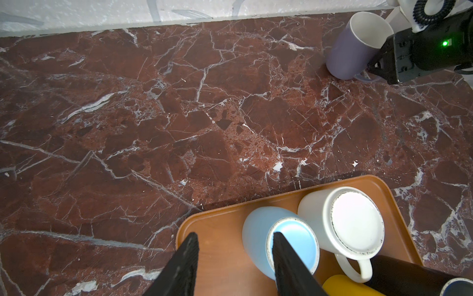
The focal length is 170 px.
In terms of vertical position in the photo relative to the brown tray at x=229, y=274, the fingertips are further up.
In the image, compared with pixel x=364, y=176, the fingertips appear lower.
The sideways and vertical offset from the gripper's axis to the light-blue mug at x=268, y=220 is 2 inches to the right and 3 inches down.
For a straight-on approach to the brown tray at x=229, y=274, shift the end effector 0 inches to the left and 7 inches down.
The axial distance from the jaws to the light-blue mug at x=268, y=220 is 3 inches.
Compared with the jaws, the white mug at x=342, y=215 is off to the right.
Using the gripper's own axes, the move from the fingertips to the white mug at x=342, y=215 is 5 inches to the right, 3 inches down and 4 inches forward.
